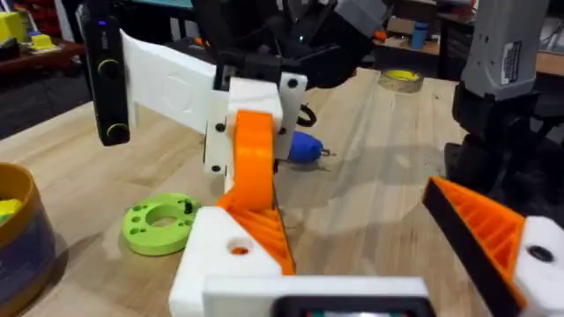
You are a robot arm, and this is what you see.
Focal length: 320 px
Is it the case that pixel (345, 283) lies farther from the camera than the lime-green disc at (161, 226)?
No

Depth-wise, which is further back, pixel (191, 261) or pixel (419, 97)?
pixel (419, 97)

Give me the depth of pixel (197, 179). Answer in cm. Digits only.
46.4

